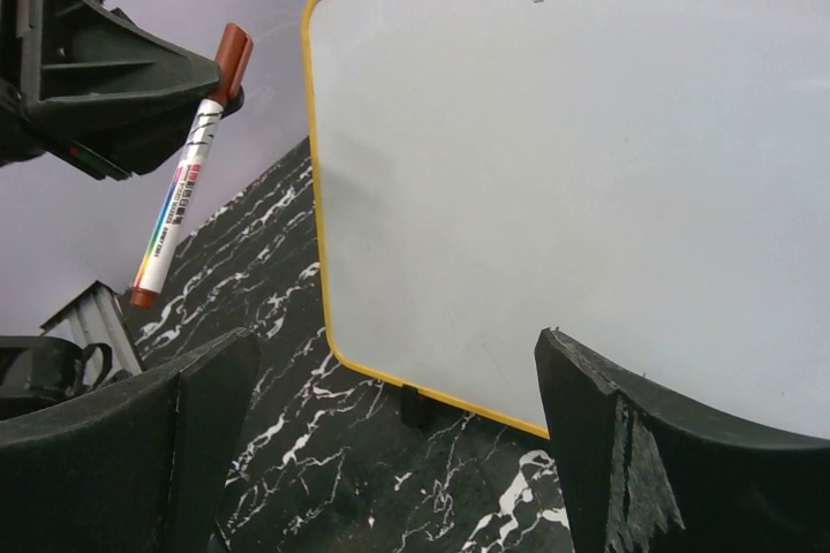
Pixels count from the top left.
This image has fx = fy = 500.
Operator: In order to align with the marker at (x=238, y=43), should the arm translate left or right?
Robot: left
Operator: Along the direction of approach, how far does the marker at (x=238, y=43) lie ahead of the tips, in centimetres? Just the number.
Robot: 15.6
